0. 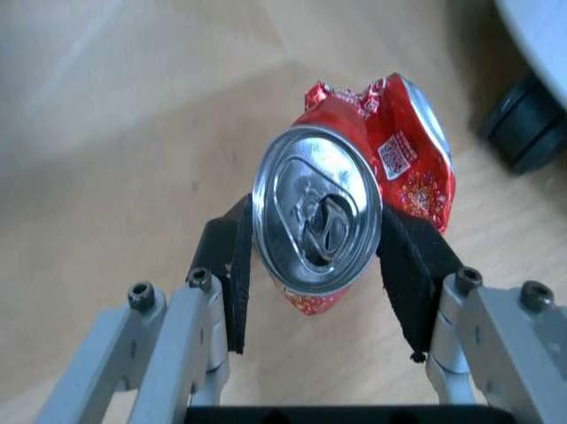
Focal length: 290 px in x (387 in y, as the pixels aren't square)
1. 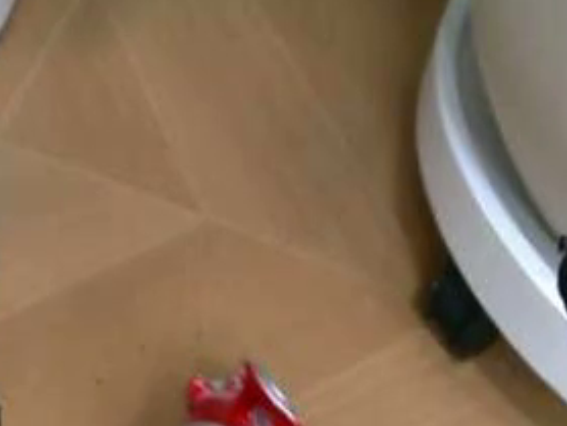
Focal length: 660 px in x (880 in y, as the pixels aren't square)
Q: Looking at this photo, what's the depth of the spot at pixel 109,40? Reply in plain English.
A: Relative to the camera, the spot at pixel 109,40 sits at a depth of 63.6 cm.
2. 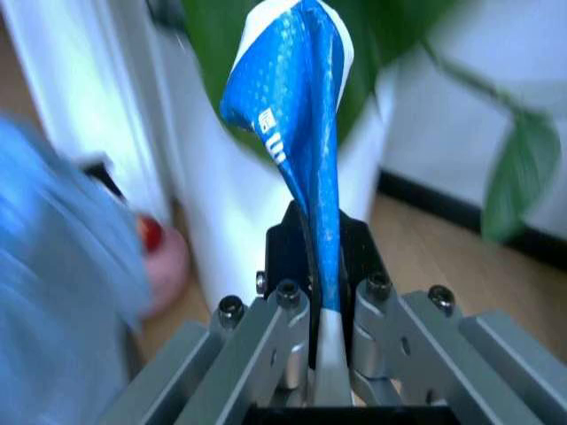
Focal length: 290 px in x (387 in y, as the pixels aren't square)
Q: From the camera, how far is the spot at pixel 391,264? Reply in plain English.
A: The camera is separated from the spot at pixel 391,264 by 67.3 cm.
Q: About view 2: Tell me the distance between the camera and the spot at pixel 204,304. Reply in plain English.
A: From the lens, the spot at pixel 204,304 is about 60.5 cm away.
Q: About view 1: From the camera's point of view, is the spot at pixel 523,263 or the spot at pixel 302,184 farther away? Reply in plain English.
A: Depth comparison of the spot at pixel 302,184 and the spot at pixel 523,263: the farther is the spot at pixel 302,184.
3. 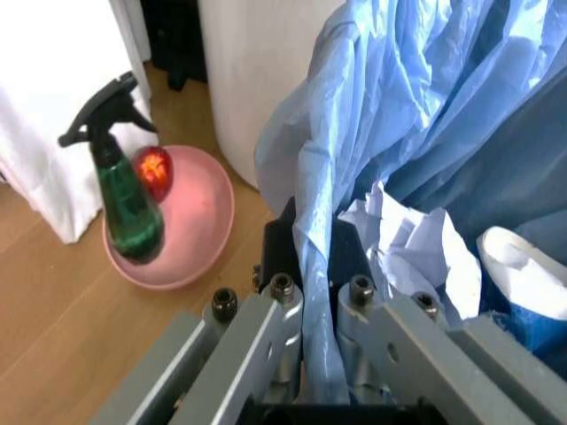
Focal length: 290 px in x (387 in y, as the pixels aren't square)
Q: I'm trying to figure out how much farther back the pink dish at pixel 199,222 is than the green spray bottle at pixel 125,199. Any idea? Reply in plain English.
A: Taking the green spray bottle at pixel 125,199 as the reference, the pink dish at pixel 199,222 is farther away by 11.4 cm.
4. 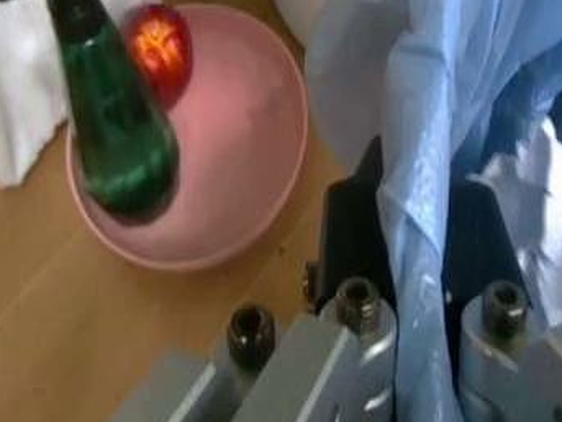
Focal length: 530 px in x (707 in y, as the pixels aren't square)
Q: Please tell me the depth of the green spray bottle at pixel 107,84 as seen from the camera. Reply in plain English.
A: The camera sees the green spray bottle at pixel 107,84 at a depth of 38.6 cm.
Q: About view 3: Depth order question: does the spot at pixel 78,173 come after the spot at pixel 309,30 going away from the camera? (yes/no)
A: Yes.
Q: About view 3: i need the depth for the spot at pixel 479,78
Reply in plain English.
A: The spot at pixel 479,78 appears at a camera distance of 16.3 cm.
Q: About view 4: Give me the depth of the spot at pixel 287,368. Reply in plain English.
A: The spot at pixel 287,368 lies at roughly 8.1 cm from the camera.
